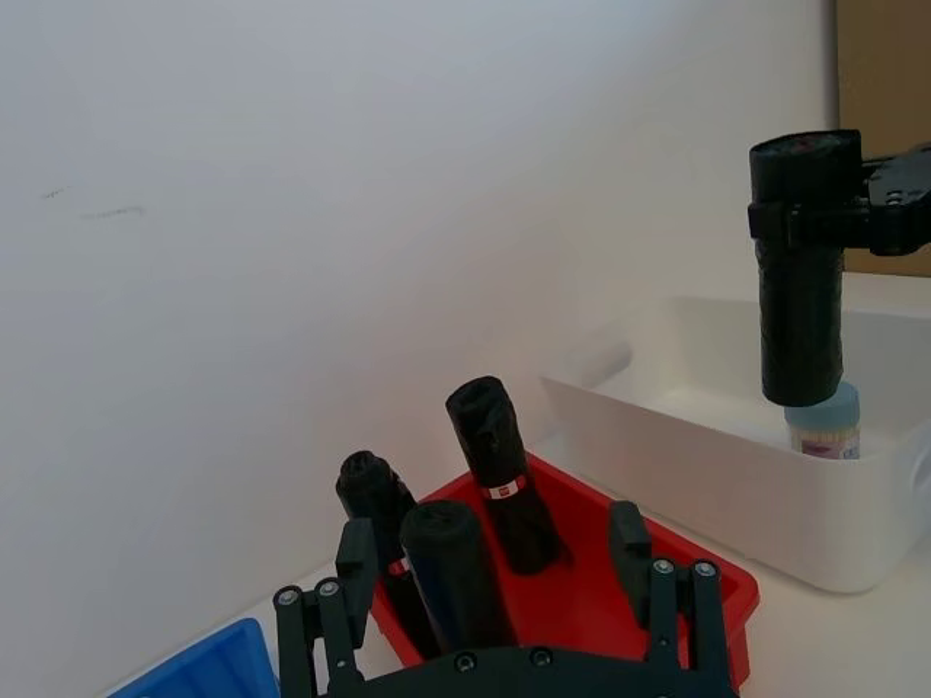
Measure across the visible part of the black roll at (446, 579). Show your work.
True size ≈ 3.9 cm
Edges: (418, 589), (493, 565)
Apparent size = sqrt((493 - 418)^2 + (589 - 565)^2) = 79 px
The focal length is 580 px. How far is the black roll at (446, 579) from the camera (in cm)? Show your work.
Distance = focal length * true size / apparent size = 580 * 3.9 / 79 = 28.6 cm
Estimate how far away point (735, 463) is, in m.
0.367
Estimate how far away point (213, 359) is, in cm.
46.1
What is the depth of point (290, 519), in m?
0.515
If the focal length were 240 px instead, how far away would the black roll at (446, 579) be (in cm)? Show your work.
Distance = focal length * true size / apparent size = 240 * 3.9 / 79 = 11.8 cm
